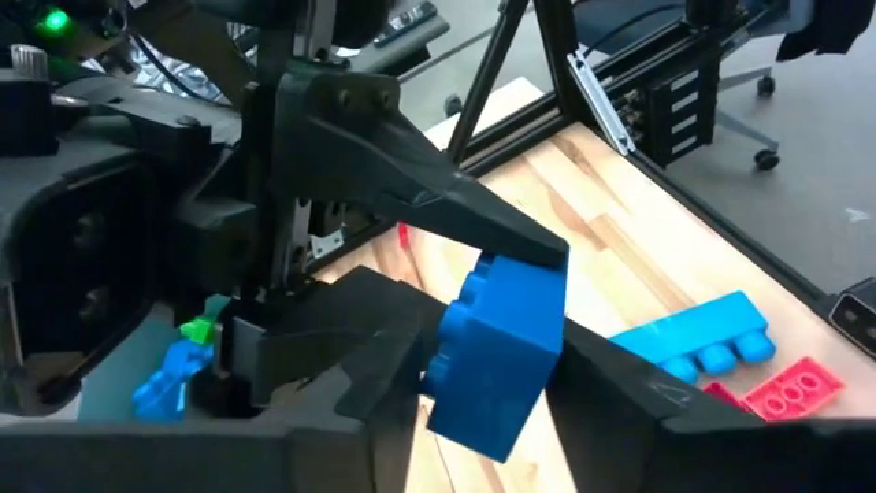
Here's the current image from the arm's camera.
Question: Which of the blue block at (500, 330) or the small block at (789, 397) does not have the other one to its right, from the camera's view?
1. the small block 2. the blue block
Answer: 1

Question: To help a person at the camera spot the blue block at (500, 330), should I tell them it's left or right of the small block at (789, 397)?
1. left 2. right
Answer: 1

